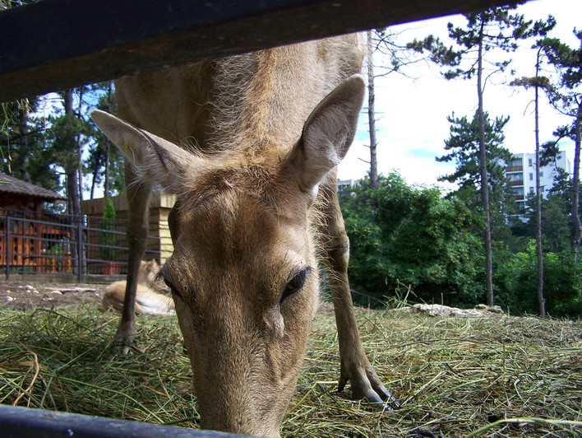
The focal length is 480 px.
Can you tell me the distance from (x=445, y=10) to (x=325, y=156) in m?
1.68

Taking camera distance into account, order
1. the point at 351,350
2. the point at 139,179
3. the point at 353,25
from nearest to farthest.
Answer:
the point at 353,25, the point at 139,179, the point at 351,350

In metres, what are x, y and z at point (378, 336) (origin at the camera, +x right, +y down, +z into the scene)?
(1.02, 1.37, 5.56)

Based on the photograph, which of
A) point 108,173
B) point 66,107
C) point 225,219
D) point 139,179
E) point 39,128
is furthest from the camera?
point 108,173

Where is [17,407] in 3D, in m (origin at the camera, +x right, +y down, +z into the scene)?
(-0.53, 0.37, 0.92)

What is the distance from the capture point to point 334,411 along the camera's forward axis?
10.3 ft

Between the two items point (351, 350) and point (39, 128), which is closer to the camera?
point (351, 350)

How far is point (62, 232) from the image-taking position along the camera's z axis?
930 inches

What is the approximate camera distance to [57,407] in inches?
118

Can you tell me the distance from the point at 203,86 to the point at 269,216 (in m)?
2.21

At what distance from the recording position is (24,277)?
15758mm

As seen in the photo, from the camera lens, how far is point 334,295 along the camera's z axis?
405cm

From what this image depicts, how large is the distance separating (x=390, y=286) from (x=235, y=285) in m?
24.2

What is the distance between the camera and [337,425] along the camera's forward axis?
2.85 metres

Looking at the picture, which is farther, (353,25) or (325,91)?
(325,91)

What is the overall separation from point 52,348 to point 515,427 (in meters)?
3.82

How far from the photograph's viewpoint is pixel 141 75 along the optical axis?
5043 mm

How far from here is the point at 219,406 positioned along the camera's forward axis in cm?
201

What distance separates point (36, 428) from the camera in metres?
0.85

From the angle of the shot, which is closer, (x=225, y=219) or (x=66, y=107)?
(x=225, y=219)

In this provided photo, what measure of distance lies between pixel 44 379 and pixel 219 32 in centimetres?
321

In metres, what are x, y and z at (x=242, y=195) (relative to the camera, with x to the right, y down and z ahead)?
(-0.24, -0.12, 2.38)

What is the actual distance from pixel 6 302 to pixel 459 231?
2474 cm
